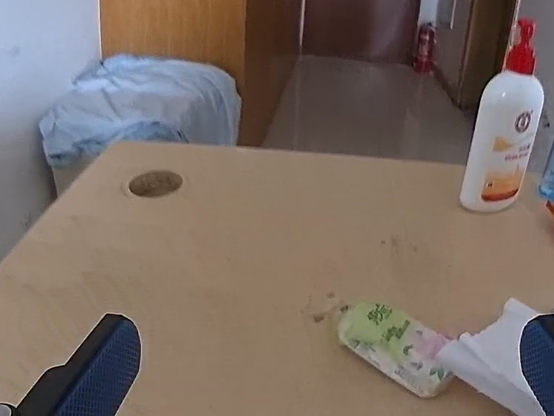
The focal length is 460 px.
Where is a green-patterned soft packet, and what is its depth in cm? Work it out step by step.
Pixel: (372, 329)
Endpoints: (381, 371), (410, 318)
Span in pixels = √((410 - 381)² + (371 - 318)²) = 60 px
Actual span ≈ 3.8 cm
Distance = focal length · actual span / span in pixels = 460 · 3.8 / 60 = 29.1 cm
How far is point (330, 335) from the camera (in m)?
0.299
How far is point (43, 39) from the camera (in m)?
1.165
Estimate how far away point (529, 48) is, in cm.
38.3
